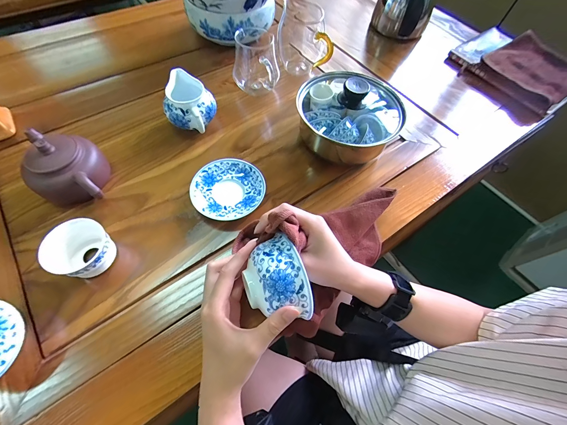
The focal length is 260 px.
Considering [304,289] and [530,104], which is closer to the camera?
[304,289]

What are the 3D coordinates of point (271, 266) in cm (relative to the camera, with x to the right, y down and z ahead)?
(-1.1, 4.9, 23.9)

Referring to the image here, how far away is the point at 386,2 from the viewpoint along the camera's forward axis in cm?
72.6

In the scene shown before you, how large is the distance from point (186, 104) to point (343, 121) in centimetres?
24.2

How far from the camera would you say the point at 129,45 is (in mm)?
588

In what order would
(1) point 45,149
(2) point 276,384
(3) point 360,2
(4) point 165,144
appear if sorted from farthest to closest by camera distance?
(3) point 360,2 > (2) point 276,384 > (4) point 165,144 > (1) point 45,149

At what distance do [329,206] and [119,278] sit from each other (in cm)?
29.5

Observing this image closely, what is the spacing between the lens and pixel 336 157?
0.418 meters

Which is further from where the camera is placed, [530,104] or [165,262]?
[530,104]

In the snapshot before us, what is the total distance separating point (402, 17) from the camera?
701 mm

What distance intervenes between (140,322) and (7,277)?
0.579 feet

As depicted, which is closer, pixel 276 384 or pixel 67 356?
pixel 67 356

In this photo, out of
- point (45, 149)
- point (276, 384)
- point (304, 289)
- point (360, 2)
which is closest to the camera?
point (304, 289)

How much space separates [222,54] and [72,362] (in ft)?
1.944

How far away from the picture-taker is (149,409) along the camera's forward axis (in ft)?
0.865

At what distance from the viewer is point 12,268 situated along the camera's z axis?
32.3cm

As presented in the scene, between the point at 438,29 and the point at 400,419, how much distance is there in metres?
0.922

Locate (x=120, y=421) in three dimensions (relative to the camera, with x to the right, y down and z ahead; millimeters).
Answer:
(-160, 206, 258)

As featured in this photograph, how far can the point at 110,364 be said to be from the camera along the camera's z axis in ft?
0.915

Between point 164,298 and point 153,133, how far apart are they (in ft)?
0.925

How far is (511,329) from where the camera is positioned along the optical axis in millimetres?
281

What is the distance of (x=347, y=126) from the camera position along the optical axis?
39.4 centimetres

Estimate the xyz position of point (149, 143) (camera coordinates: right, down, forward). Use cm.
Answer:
(-22.2, -11.5, 43.6)
